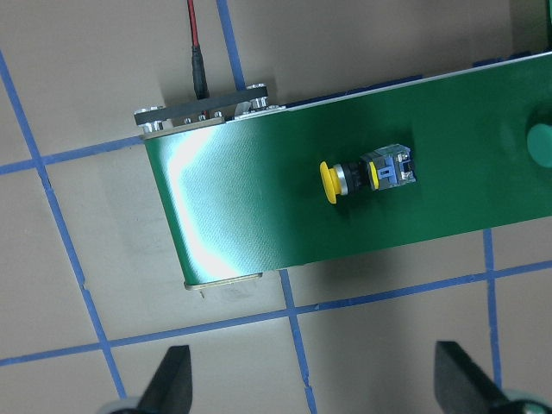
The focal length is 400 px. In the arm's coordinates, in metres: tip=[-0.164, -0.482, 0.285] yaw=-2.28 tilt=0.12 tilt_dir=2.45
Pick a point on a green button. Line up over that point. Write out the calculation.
Green button: at (537, 137)
Spot straight below the gripper: (292, 212)
Offset right in the picture ≈ 0.219 m
Offset up in the picture ≈ 0.067 m
Picture right, in the arm's axes = (cos(yaw), sin(yaw)) = (cos(-2.28), sin(-2.28)) = (-0.651, -0.759)
Picture up, in the arm's axes = (-sin(yaw), cos(yaw)) = (0.759, -0.651)
Move = offset right * picture right + offset up * picture up = 0.219 * (-0.651, -0.759) + 0.067 * (0.759, -0.651) = (-0.092, -0.210) m
New position = tip + move = (-0.164, -0.482) + (-0.092, -0.210) = (-0.256, -0.692) m
Length of the move = sqrt((-0.092)^2 + (-0.210)^2) = 0.229 m
Lined up to begin with (within 0.02 m)? 0.229 >= 0.02, so no
